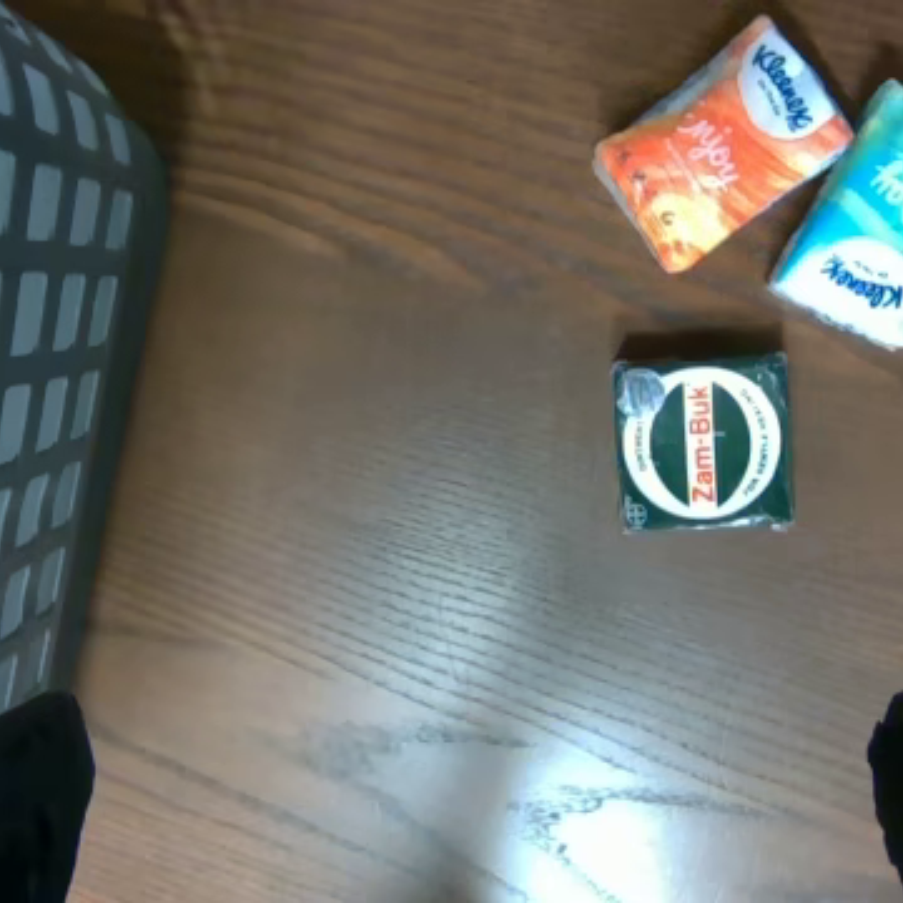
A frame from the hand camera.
Coming at the orange Kleenex tissue pack from the side nearest the gripper: is that from the right or left in the image? Answer: left
Which direction, right or left, would you tug the orange Kleenex tissue pack to get it farther from the middle of the image? Answer: right
To protect a centred gripper from the small green Zam-Buk box located at (703, 412), on which side should a bumper pad go, right or left? Answer: right
Mirror this picture across its horizontal midline: is the small green Zam-Buk box located at (703, 412) now left or right of centre? Answer: right
In a sideways sweep starting at the far left edge of the camera view, does the gripper line up with the packet located at (894, 229) before or after its current spot? Answer: after
